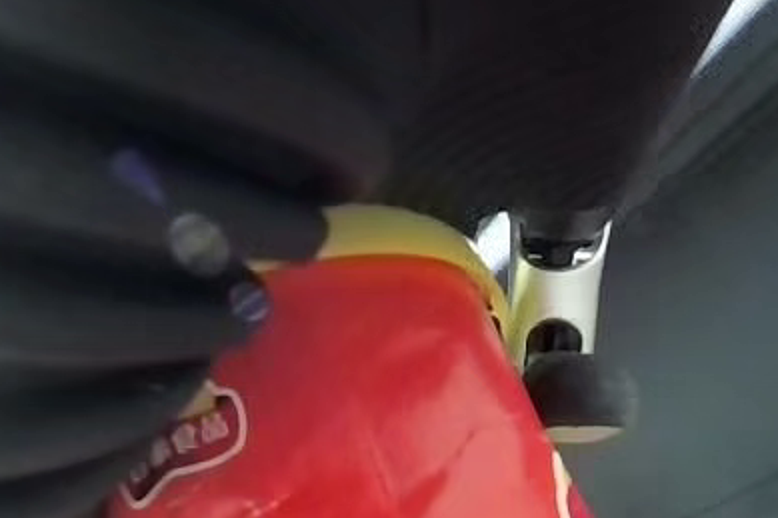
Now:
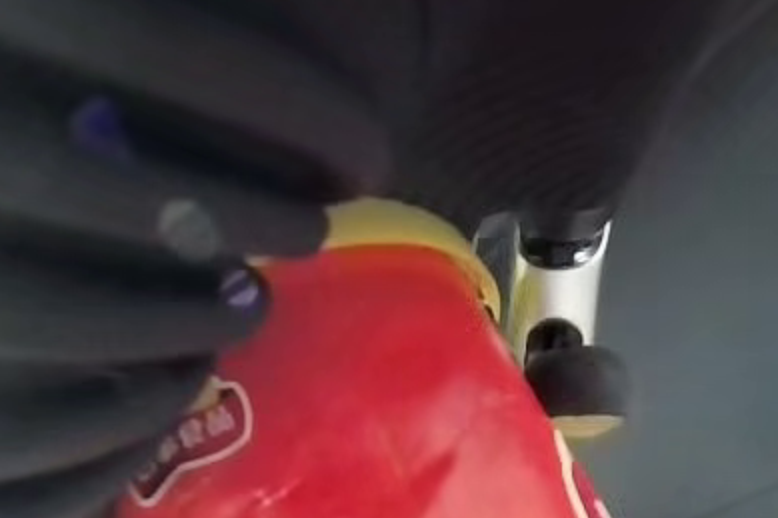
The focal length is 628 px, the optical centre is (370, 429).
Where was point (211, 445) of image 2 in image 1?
moved
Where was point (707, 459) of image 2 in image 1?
[658, 498]
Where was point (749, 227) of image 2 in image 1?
[674, 340]
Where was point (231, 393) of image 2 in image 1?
moved
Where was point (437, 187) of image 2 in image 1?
on the gripper
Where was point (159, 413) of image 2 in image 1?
on the gripper
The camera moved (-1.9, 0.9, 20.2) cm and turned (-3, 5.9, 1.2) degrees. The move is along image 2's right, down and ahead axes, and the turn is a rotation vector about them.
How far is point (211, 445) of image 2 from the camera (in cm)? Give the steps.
Match in image 1: it moved, so can't triangulate
Estimated depth: about 7.9 cm
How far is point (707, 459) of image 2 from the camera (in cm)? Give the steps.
Match in image 1: (658, 498)
Lens distortion: small
Without the rotation = (658, 498) rotated by (3, -5.9, -1.2) degrees = (583, 458)
Parallax in x = 583 - 707 = -124 px
Pixels from centre = 583 - 370 = 213 px
Depth = (focal length * move right - pixels from centre * move ahead) / parallax = (628 * (-1.9) - 213 * 20.2) / (-124) = (-1193.2 - 4302.6) / (-124) = -5495.8 / (-124) = 44.3 cm
